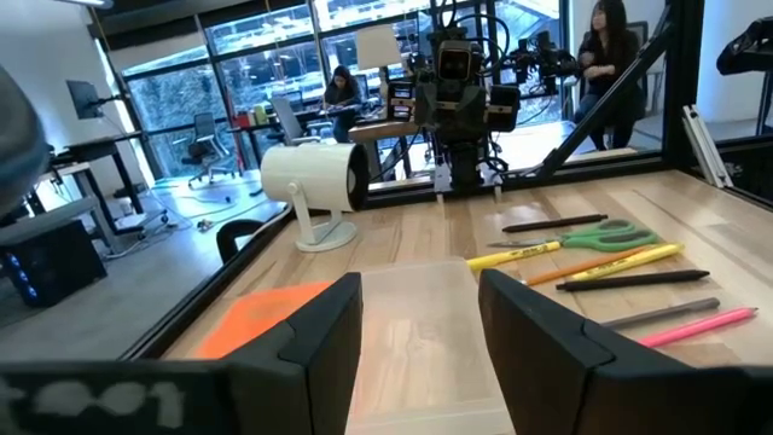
To push the pink highlighter near (x=737, y=314) aside, should the gripper travel along the right or left part of the frame?
A: left B: right
B: right
The pink highlighter near (x=737, y=314) should sit in the middle of the final image. Trimming is not allowed, only adding canvas: which side, right or left?
A: left B: right
B: right
